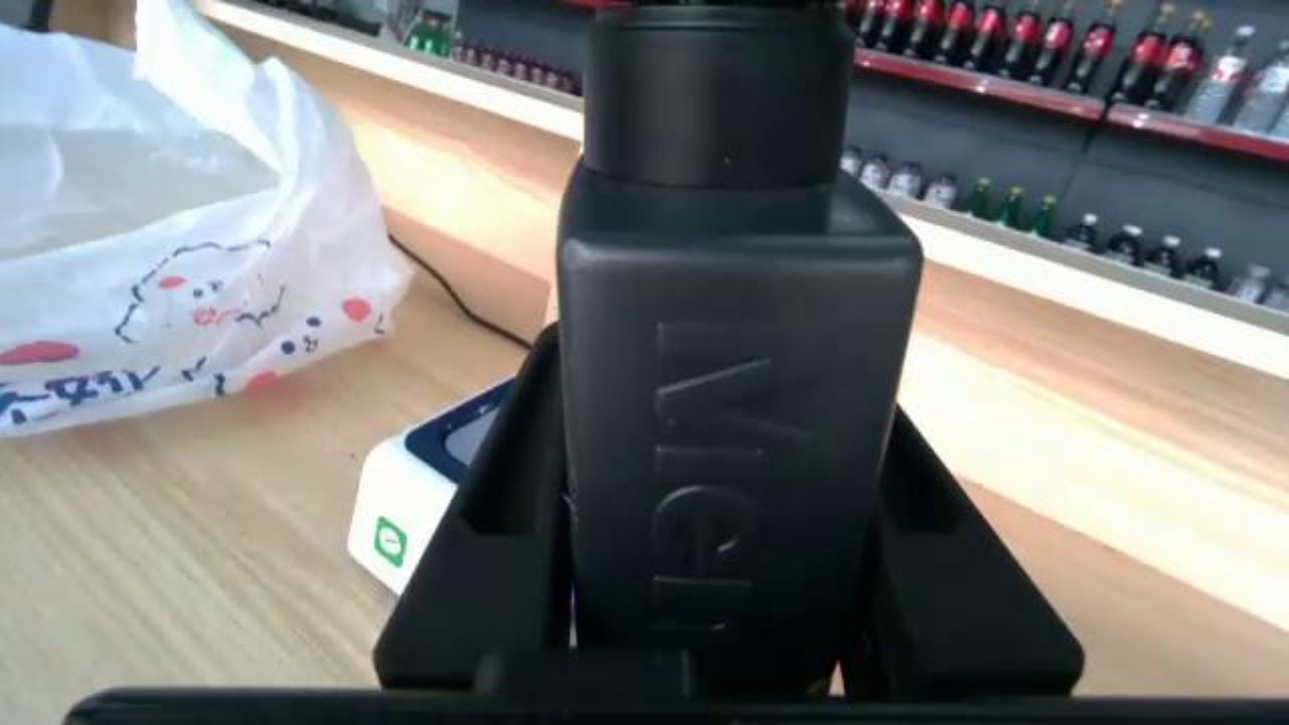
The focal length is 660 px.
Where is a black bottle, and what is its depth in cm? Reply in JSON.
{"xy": [740, 264], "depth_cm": 6.2}
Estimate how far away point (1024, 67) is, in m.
1.63
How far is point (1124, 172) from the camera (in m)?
1.59
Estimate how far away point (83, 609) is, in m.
0.23
